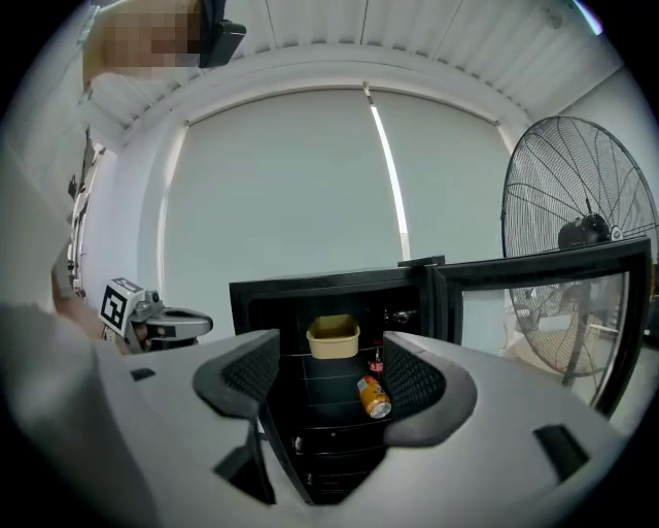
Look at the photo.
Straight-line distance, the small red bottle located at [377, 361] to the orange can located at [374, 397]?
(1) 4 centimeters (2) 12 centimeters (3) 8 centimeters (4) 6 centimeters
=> (2) 12 centimeters
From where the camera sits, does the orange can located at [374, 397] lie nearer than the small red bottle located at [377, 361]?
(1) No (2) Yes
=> (2) Yes
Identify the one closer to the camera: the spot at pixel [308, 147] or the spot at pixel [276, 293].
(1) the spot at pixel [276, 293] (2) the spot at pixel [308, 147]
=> (1) the spot at pixel [276, 293]
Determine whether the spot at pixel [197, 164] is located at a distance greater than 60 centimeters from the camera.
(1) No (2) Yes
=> (2) Yes
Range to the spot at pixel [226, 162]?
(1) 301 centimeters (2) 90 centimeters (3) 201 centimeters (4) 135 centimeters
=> (2) 90 centimeters
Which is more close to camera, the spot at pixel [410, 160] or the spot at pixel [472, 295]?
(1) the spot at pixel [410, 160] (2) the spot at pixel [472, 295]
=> (2) the spot at pixel [472, 295]
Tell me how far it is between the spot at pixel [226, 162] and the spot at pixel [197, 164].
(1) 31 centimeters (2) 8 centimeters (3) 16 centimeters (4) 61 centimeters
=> (1) 31 centimeters
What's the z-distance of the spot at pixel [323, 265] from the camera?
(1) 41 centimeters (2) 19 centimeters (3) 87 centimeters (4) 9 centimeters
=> (3) 87 centimeters
